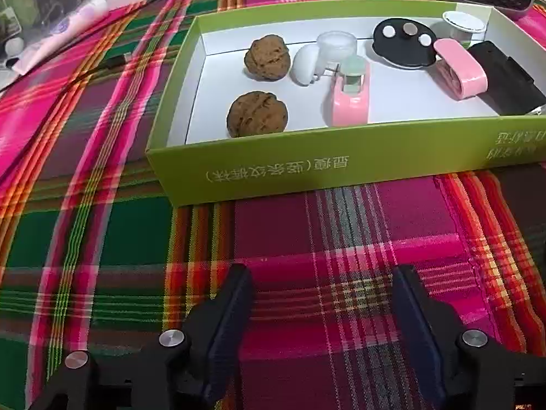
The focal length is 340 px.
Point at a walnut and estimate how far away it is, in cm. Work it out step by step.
Location: (256, 114)
Edge pixels: (227, 116), (286, 109)
Size in pixels = sqrt((286 - 227)^2 + (116 - 109)^2) = 59 px
Real size: about 2.9 cm
Distance from the camera = focal length * real size / size in pixels = 340 * 2.9 / 59 = 16.7 cm
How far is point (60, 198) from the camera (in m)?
0.15
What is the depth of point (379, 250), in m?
0.13
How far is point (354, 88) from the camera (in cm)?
16.9
